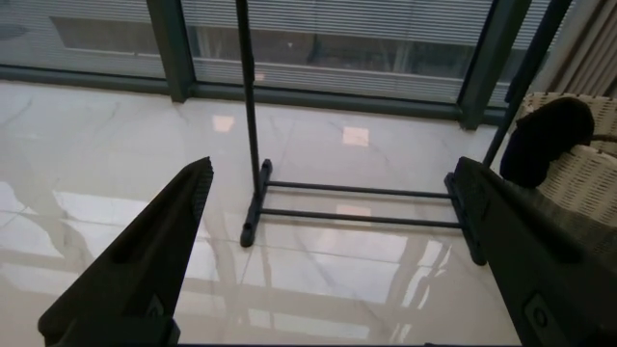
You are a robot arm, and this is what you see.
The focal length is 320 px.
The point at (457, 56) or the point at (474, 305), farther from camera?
The point at (457, 56)

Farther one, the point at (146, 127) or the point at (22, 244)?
The point at (146, 127)

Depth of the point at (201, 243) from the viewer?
3.1 feet

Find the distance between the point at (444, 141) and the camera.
4.8 feet

